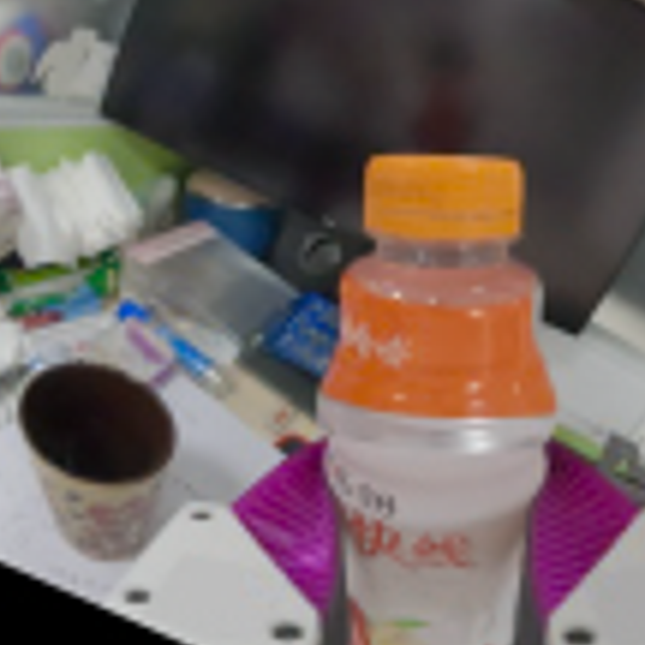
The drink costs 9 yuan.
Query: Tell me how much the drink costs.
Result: The drink costs 9 yuan.
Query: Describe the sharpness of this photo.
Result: Blurry and low resolution
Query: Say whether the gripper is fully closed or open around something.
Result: Open, around a bottle
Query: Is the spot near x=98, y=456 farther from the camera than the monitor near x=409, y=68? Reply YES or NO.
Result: NO
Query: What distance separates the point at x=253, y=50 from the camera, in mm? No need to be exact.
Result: 423 millimetres
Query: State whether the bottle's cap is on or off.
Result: On
